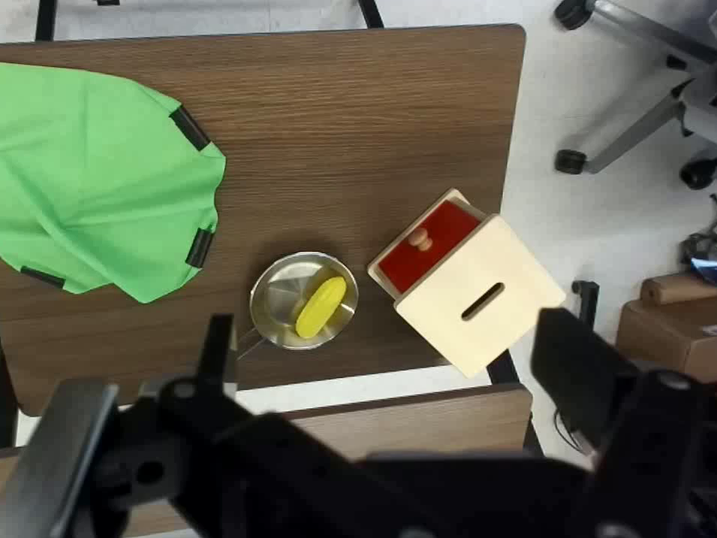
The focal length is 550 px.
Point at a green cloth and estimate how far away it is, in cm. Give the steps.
Position in the image: (85, 182)
Edges: (63, 277), (90, 72)
Size in the image = √((90 − 63)² + (277 − 72)²) = 207 px
Actual size ≈ 23.1 cm
Distance from the camera = focal length × actual size / size in the image = 550 × 23.1 / 207 = 61.4 cm
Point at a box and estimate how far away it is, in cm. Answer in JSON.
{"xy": [706, 337], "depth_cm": 155.7}
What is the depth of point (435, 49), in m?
0.607
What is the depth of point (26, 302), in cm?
65.8
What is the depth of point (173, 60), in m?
0.572
